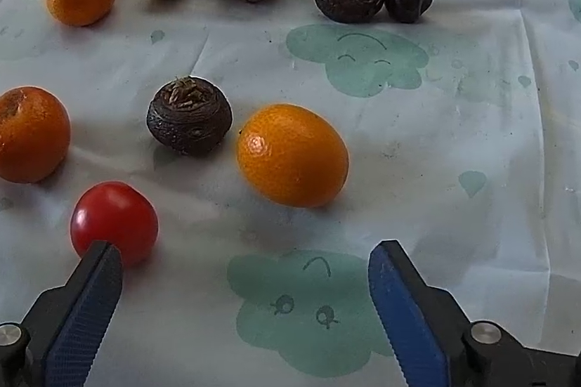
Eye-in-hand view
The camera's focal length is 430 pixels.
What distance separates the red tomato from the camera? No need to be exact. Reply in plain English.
That's 5 in.
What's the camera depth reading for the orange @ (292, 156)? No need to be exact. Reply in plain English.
Estimated at 6 in.
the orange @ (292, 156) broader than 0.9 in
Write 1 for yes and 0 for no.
1
